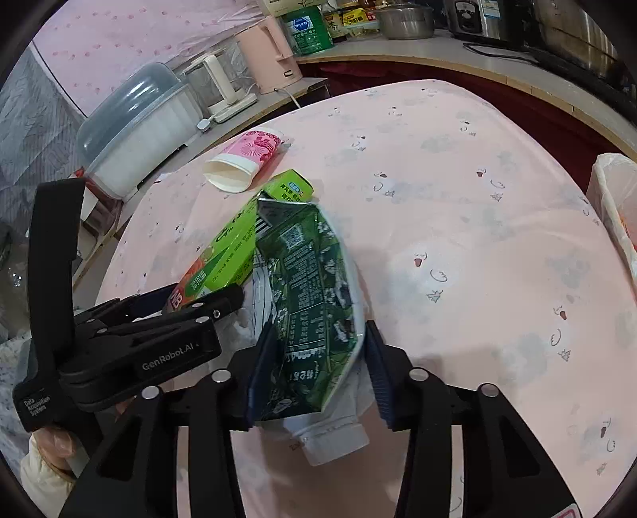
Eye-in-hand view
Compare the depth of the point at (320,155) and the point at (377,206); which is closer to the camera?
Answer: the point at (377,206)
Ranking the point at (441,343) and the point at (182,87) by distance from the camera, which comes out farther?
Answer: the point at (182,87)
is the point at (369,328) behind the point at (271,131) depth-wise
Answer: no
